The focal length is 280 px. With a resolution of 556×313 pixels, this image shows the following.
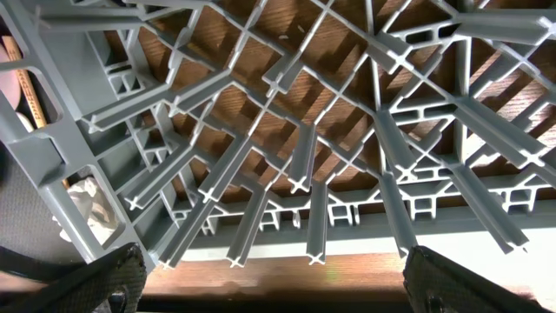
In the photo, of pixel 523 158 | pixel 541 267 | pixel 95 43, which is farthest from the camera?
pixel 541 267

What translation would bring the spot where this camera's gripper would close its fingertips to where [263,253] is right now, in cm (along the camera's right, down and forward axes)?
(-1.1, 5.9, 17.5)

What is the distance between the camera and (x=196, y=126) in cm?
22.7

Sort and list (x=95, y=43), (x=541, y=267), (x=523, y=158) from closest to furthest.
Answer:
(x=523, y=158)
(x=95, y=43)
(x=541, y=267)

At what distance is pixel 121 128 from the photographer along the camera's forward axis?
23.8cm

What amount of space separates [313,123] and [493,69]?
120 millimetres

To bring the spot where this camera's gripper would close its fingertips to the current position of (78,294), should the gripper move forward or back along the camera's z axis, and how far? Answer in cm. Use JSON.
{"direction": "back", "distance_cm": 3.1}

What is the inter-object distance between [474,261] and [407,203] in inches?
3.73

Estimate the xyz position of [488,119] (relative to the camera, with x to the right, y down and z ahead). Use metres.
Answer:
(0.119, -0.020, 0.156)

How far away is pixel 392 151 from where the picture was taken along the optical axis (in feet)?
0.492

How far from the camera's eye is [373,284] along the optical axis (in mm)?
295

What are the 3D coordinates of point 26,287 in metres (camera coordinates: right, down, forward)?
(-0.389, 0.206, 0.437)

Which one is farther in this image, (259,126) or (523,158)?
(259,126)

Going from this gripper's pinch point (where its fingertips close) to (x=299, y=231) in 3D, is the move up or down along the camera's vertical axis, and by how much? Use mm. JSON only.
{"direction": "down", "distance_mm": 36}

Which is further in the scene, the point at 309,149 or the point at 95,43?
the point at 95,43

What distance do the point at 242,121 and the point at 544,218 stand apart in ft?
0.806

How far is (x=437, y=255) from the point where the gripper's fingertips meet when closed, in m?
0.050

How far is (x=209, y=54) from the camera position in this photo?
0.218 meters

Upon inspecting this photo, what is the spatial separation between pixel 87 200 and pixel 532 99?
0.327 metres

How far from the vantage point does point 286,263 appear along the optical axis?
0.306 metres

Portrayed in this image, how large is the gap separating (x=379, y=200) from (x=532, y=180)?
0.107 meters

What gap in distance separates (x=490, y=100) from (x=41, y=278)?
58.0 cm

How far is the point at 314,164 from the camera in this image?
0.806 feet

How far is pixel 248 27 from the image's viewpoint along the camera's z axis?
0.604ft

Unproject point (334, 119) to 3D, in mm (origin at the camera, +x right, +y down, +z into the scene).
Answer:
(47, -29, 225)

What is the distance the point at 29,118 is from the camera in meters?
0.281

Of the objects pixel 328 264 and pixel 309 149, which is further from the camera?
pixel 328 264
